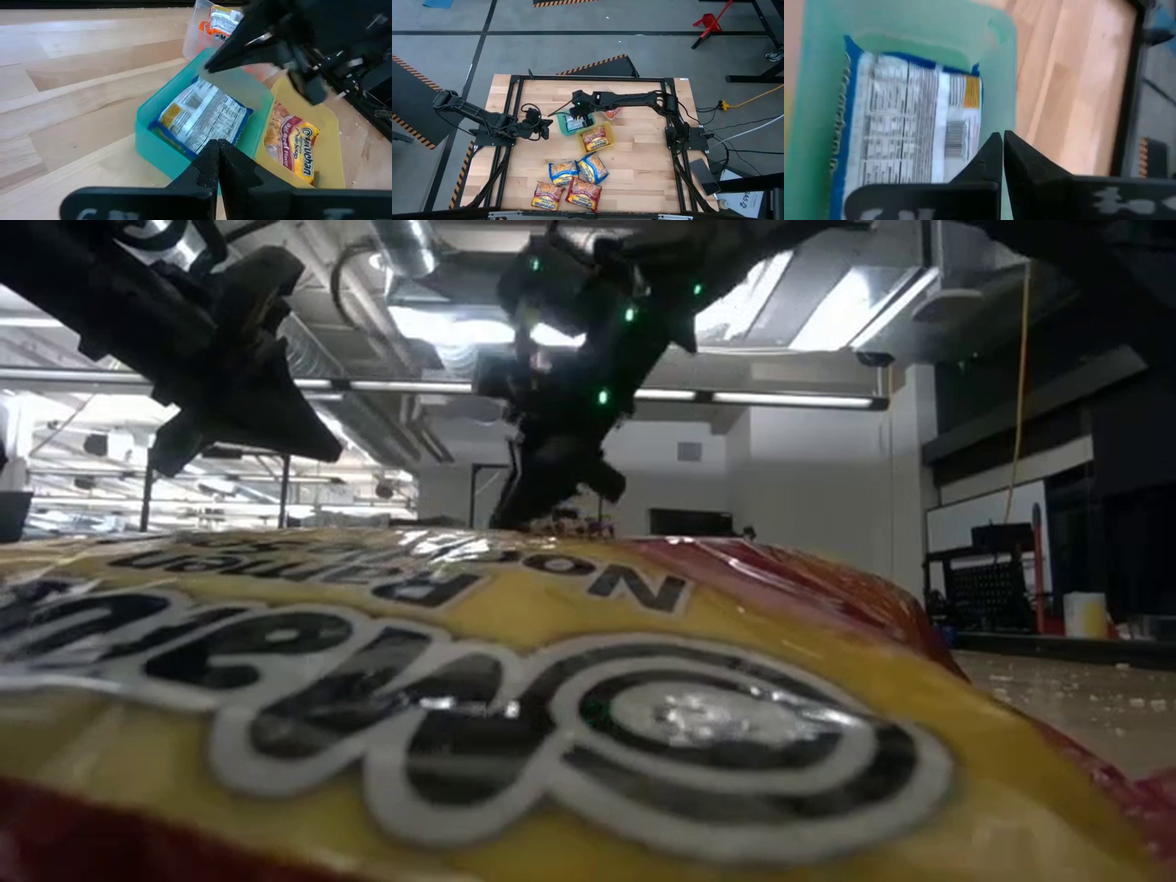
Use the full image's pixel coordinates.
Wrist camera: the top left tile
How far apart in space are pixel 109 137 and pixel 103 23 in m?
0.211

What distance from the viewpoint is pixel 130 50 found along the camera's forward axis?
1.053ft

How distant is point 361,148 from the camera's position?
45.9cm

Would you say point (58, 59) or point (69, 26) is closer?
point (58, 59)

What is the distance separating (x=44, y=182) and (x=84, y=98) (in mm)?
102

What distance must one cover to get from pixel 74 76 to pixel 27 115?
0.073 metres

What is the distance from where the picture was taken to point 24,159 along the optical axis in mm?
184

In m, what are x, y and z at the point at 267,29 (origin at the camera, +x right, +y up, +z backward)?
(0.068, 0.080, -0.191)

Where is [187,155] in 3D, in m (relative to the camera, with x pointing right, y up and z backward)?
(-0.013, -0.052, -0.232)

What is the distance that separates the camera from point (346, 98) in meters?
0.582

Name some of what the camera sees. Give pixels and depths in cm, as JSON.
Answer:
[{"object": "blue packet", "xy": [202, 116], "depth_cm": 25.6}]

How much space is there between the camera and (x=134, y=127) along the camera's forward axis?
25.0 cm

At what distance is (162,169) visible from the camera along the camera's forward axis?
22.9 centimetres

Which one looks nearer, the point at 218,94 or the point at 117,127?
the point at 117,127

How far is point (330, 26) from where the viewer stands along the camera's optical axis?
14.8 centimetres

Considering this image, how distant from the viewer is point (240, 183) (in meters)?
0.064

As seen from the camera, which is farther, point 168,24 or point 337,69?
point 337,69

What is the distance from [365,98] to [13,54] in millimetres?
807
